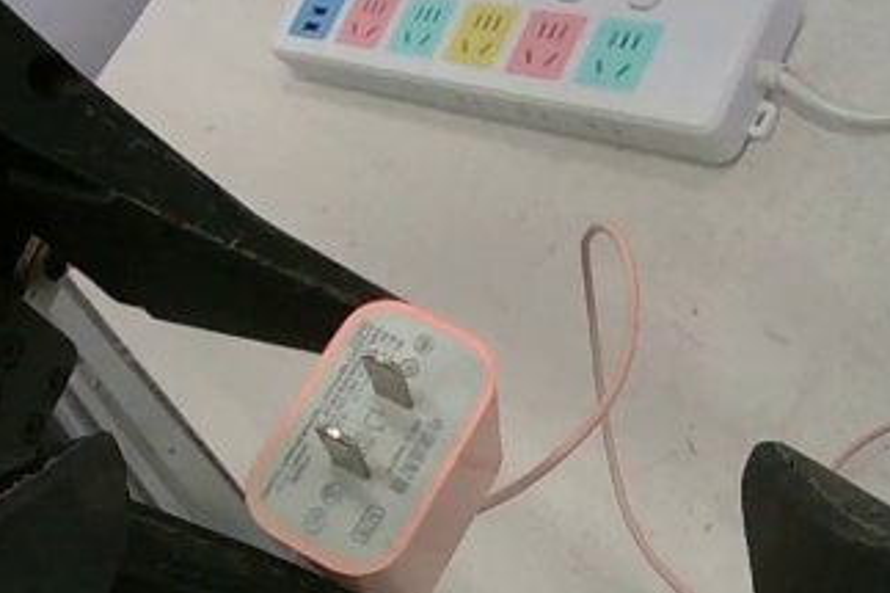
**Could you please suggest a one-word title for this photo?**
Charging

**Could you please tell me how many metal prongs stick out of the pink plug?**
Two prongs

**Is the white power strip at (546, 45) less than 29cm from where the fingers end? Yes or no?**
no

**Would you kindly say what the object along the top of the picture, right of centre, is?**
A white power strip

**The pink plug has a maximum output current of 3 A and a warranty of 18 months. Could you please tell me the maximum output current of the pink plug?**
3 A

